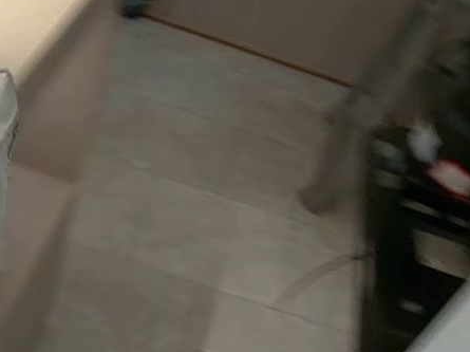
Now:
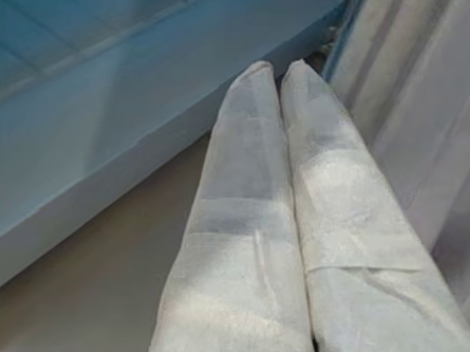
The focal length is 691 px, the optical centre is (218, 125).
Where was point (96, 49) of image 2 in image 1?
out of view
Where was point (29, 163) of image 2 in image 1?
out of view
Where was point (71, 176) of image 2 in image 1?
out of view
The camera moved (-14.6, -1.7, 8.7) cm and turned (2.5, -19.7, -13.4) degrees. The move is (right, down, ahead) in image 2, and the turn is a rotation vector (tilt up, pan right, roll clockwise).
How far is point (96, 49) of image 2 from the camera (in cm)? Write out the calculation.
In image 1: out of view, so can't triangulate
Depth ≈ 38.2 cm
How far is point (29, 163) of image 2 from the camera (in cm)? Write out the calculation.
In image 1: out of view, so can't triangulate
Depth ≈ 30.9 cm
